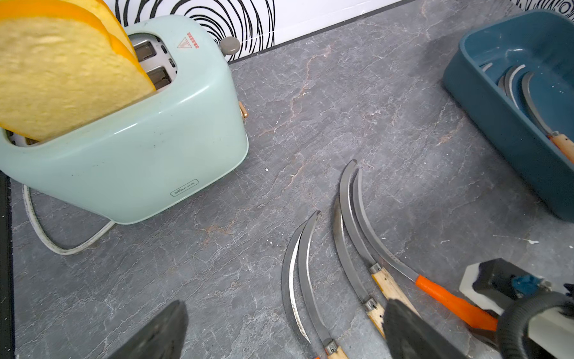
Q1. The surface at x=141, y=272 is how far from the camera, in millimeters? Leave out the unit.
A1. 291

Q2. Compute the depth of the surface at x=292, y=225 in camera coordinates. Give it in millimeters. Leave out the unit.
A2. 322

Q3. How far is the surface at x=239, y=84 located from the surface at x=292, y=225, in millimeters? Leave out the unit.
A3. 279

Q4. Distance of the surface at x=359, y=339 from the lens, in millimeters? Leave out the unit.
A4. 270

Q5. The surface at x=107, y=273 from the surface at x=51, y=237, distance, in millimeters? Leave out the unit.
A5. 104

